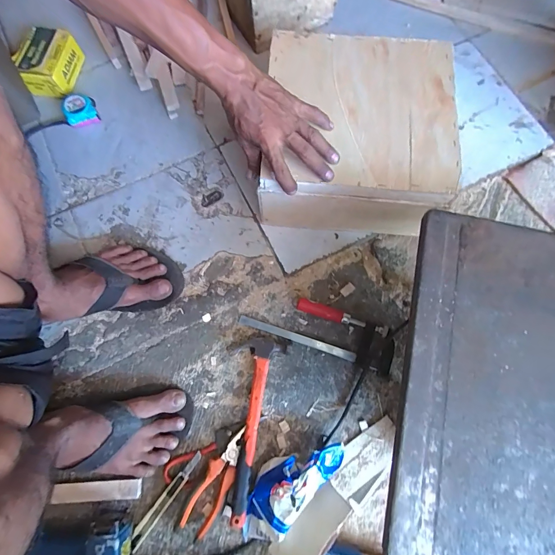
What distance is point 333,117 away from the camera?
0.492m

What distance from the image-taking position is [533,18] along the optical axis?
72.4cm

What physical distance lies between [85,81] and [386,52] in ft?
1.997

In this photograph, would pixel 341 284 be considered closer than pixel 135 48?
Yes

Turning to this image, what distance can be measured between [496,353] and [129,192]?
0.614 meters

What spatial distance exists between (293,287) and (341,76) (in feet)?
1.113

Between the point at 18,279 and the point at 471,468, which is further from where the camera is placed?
the point at 18,279

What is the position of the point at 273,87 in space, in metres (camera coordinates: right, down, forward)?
(-0.005, -0.241, 0.424)

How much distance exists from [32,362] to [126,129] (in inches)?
18.08

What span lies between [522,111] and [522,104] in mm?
15

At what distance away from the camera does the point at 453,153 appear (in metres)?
0.481

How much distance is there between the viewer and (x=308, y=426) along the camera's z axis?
523 millimetres

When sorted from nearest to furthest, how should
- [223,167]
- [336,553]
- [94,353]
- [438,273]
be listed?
1. [438,273]
2. [336,553]
3. [94,353]
4. [223,167]

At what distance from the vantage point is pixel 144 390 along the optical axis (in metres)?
0.540

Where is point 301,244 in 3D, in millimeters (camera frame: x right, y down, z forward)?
(43, -59, 596)

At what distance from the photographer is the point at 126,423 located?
481 mm

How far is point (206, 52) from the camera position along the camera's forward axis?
14.83 inches

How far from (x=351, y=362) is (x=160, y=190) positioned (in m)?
0.457

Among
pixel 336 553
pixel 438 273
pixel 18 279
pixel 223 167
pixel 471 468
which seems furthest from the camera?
pixel 223 167

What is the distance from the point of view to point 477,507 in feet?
0.932

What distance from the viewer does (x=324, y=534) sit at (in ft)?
1.457

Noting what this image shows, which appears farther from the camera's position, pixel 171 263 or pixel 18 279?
pixel 171 263

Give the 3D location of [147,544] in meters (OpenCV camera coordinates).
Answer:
(-0.185, 0.381, 0.477)
